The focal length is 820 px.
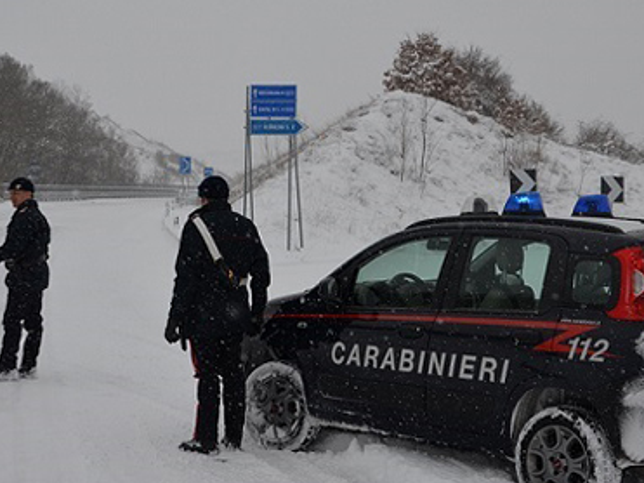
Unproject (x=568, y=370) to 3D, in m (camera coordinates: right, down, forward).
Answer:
(1.43, 0.75, 4.68)

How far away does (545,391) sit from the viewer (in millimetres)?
4846

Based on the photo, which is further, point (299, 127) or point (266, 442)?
point (299, 127)

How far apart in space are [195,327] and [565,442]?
2658mm

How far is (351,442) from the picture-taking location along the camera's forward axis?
612 cm

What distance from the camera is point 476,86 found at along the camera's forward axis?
49018mm

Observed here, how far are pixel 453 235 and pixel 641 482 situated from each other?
2059mm

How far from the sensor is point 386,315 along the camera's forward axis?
18.7ft

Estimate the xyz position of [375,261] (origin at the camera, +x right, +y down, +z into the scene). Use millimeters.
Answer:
(390, 144, 5943)

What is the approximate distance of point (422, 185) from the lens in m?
38.2

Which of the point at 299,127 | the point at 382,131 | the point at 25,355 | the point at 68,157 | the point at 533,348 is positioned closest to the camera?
the point at 533,348

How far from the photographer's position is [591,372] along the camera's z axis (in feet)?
15.1

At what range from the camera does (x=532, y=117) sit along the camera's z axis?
48.4 metres

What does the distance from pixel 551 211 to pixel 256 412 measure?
33984 mm

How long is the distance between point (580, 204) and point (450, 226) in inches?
167

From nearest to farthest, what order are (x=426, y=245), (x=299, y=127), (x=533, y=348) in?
1. (x=533, y=348)
2. (x=426, y=245)
3. (x=299, y=127)

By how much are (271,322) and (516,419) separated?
215 cm

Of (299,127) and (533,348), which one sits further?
(299,127)

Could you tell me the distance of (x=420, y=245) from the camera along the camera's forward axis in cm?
576

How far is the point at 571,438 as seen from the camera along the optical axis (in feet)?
15.3

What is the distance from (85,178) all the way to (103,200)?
16.9 meters

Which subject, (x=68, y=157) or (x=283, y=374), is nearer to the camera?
(x=283, y=374)

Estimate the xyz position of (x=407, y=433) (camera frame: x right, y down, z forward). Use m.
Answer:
(0.57, 1.29, 5.49)
